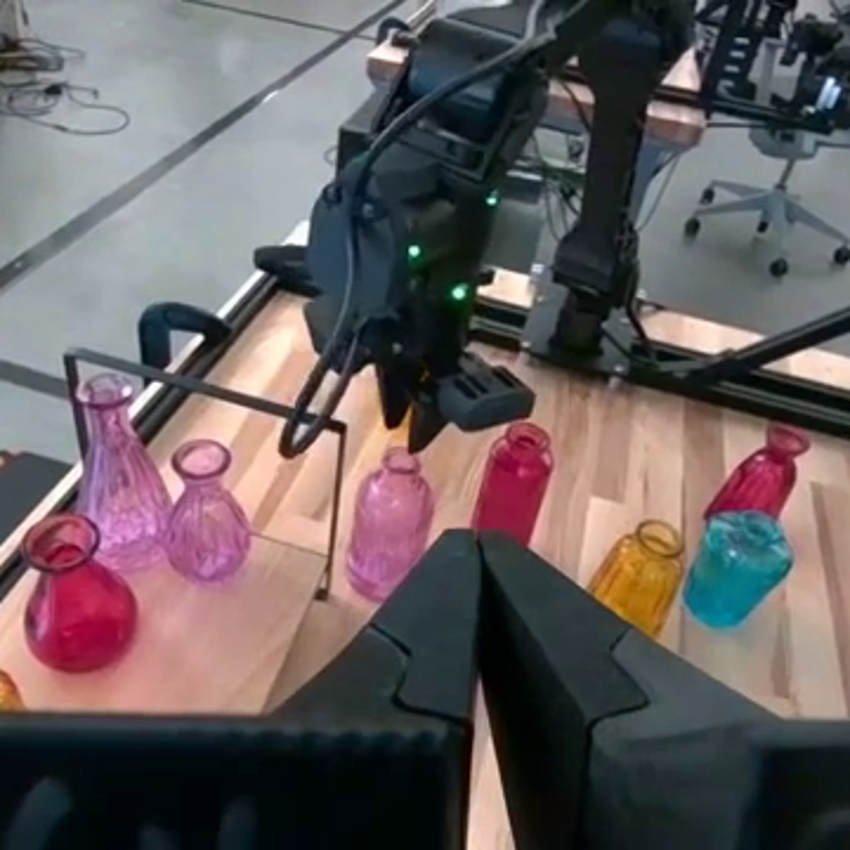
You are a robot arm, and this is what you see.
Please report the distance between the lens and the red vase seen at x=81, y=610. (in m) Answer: Approx. 0.462 metres.
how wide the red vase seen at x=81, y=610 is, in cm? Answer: Approx. 5.8 centimetres.
